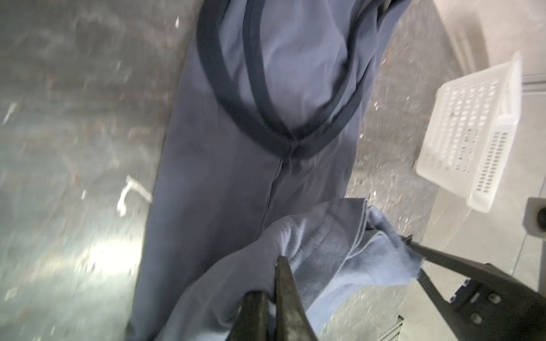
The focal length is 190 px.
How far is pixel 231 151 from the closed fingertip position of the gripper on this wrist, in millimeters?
110

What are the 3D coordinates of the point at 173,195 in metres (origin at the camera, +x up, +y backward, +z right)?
(-0.023, -0.157, -0.081)

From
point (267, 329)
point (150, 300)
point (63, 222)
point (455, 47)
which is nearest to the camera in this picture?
point (267, 329)

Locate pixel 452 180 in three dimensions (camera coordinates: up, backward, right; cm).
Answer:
(-2.6, -35.6, 33.5)

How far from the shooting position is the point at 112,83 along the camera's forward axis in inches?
4.89

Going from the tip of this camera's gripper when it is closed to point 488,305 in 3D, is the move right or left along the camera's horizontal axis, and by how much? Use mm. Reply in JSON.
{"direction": "right", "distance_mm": 171}

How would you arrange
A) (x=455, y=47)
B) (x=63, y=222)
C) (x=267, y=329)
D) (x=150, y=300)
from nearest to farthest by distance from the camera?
(x=267, y=329) < (x=63, y=222) < (x=150, y=300) < (x=455, y=47)

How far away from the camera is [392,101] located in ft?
1.060

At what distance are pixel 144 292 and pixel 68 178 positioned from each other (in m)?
0.101

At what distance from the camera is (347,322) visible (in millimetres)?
387

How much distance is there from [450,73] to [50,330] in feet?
2.330

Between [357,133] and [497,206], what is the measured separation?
1.828 feet

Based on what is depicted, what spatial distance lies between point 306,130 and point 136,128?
0.160 meters

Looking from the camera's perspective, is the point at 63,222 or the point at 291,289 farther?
the point at 63,222

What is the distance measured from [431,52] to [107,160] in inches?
20.75

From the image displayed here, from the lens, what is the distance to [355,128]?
27.3 cm

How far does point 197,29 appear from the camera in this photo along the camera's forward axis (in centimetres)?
14.4

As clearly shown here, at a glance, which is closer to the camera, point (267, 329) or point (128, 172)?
point (267, 329)

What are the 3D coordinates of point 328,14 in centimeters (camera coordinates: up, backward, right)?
(15.4, -20.9, 6.1)

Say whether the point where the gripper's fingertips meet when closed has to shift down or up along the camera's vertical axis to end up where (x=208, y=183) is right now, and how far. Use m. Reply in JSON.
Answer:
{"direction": "up", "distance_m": 0.036}

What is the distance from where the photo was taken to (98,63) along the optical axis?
119mm

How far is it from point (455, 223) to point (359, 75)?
59.2cm

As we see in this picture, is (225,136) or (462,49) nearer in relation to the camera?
(225,136)

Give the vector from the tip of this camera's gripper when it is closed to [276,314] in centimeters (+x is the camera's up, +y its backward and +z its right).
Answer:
(0.0, 2.5, 0.2)

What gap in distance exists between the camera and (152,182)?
0.147 m

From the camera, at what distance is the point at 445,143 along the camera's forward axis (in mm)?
377

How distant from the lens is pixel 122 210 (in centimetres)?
14.0
